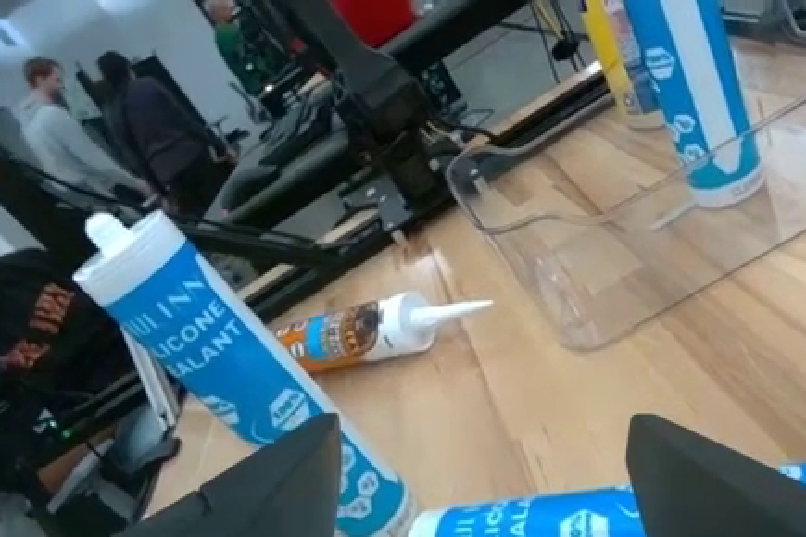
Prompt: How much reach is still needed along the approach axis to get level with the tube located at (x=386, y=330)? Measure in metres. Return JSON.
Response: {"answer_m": 0.349}

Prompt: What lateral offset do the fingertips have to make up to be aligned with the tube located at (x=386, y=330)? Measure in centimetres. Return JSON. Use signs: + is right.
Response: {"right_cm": -4.8}

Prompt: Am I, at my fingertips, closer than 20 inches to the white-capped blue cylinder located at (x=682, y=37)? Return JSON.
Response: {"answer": true}

